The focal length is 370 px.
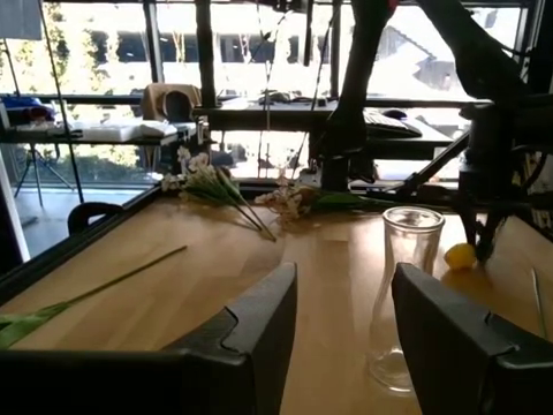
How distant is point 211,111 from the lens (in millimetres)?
1153

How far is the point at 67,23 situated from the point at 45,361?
159.73 inches

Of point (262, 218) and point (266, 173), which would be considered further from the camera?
point (266, 173)

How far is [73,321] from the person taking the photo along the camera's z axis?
1.355 feet

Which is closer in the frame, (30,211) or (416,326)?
(416,326)

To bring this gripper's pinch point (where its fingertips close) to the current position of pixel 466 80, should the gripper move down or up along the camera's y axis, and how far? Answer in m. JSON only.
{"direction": "up", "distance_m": 0.200}

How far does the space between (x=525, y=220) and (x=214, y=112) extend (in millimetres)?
878

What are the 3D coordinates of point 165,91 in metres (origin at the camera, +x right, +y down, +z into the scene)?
(-0.930, -0.980, 3.267)

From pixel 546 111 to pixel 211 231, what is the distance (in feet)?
1.69

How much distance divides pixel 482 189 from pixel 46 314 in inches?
20.87

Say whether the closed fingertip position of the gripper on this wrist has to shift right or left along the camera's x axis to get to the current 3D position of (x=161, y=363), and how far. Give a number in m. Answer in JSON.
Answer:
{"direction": "left", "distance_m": 0.032}

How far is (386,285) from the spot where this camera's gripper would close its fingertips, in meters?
0.38

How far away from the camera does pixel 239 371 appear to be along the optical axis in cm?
5.0

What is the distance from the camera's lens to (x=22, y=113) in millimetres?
2413

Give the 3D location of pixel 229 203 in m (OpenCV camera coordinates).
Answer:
(-0.091, -0.008, 0.758)

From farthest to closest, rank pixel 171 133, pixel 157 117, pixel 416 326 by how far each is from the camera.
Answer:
pixel 157 117 → pixel 171 133 → pixel 416 326

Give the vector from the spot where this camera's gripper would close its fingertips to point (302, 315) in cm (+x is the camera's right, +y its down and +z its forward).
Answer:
(0.8, 9.9, 30.4)

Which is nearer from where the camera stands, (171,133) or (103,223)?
(103,223)

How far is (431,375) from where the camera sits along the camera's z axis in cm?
7.7

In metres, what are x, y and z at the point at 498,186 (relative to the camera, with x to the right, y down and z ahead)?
(0.279, -0.027, 0.441)

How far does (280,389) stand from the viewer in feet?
0.26

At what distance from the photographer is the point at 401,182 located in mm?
786

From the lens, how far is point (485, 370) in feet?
0.19

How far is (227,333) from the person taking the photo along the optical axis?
0.06 meters

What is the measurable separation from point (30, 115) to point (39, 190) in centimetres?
143.7

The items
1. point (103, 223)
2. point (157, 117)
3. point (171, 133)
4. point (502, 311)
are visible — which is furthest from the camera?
point (157, 117)

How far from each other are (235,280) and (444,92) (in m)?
3.34
